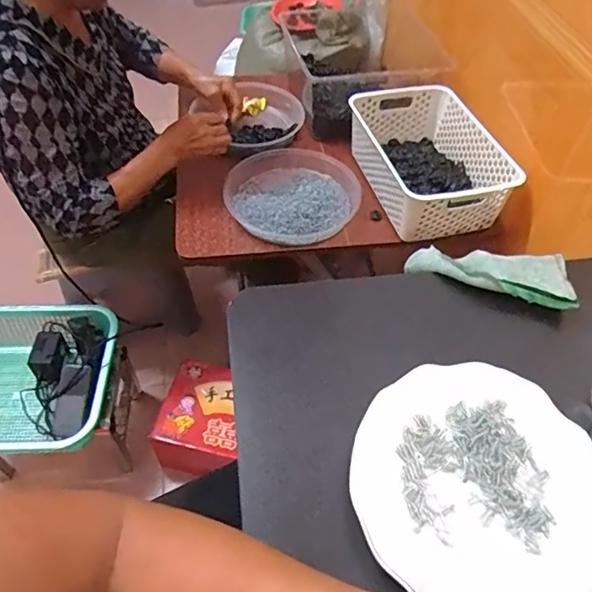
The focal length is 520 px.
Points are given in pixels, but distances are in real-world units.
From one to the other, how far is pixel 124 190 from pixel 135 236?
22.0 cm

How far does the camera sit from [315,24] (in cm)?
141.5

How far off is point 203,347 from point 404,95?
2.731 ft

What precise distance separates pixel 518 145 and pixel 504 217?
19.4 cm

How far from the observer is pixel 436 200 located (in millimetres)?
812

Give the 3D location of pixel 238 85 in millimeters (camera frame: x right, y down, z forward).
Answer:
(-127, -467, 1149)

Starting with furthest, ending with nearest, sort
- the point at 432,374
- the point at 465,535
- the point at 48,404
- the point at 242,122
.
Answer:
the point at 242,122 > the point at 48,404 > the point at 432,374 > the point at 465,535

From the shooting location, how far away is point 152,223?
3.611 ft

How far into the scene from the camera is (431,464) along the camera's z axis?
0.406m

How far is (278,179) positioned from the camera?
1010 millimetres

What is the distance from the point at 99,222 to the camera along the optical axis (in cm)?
89.0

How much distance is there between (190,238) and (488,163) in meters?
0.551

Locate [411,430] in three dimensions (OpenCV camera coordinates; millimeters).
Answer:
(93, 108, 416)

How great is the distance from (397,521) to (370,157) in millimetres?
710

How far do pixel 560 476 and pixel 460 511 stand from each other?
8.4 centimetres

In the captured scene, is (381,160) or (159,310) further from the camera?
(159,310)

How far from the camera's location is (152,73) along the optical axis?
117.1 centimetres

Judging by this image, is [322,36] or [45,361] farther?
[322,36]

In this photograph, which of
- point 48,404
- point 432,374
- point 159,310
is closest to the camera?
point 432,374

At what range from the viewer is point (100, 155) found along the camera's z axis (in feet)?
3.175

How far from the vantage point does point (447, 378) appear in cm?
43.5

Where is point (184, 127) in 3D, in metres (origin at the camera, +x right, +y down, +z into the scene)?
(-0.193, -0.290, 0.894)

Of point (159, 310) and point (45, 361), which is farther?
point (159, 310)
